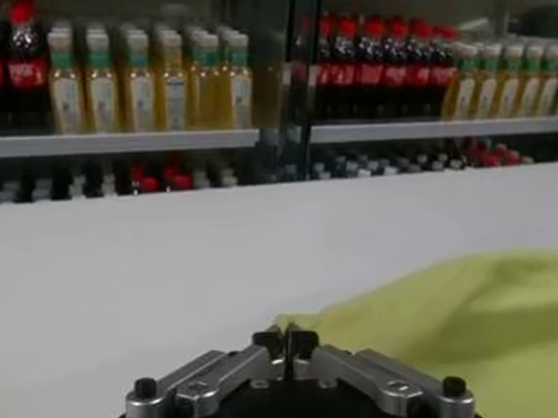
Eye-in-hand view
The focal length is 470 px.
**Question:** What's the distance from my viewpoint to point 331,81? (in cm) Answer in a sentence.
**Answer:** Point 331,81 appears at a camera distance of 111.1 cm.

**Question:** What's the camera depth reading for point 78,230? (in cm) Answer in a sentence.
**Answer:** The distance from the camera to point 78,230 is 42.8 cm.

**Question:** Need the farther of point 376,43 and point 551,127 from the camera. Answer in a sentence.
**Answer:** Of the two, point 376,43 and point 551,127, the farther is point 551,127.

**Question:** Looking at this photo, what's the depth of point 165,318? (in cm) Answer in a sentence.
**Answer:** The z-distance from the camera to point 165,318 is 32.6 cm.

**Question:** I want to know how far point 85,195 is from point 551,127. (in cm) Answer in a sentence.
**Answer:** The 3D distance between point 85,195 and point 551,127 comes to 130.0 cm.

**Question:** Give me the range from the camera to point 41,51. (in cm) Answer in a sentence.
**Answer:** Seen from the camera, point 41,51 lies at a depth of 86.3 cm.

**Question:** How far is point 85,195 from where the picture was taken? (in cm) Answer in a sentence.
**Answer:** The distance from the camera to point 85,195 is 104.3 cm.

